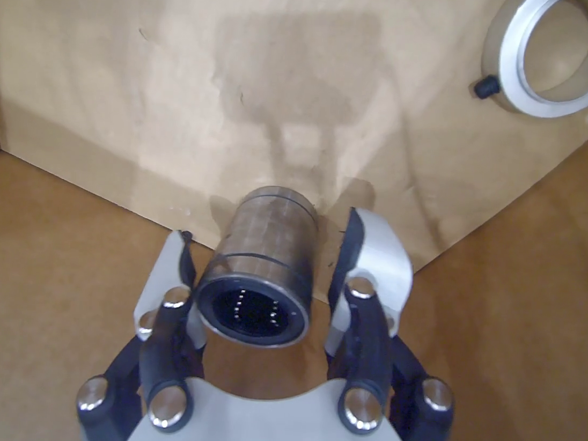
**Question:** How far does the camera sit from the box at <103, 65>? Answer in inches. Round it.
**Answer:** ~5in.

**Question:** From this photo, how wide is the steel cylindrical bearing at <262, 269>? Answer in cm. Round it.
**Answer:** ~4cm.

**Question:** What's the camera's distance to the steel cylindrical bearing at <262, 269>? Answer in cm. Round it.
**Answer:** ~10cm.

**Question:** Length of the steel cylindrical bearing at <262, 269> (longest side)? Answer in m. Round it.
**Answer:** ~0.08m.

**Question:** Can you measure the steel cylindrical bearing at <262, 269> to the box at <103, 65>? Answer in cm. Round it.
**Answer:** ~12cm.

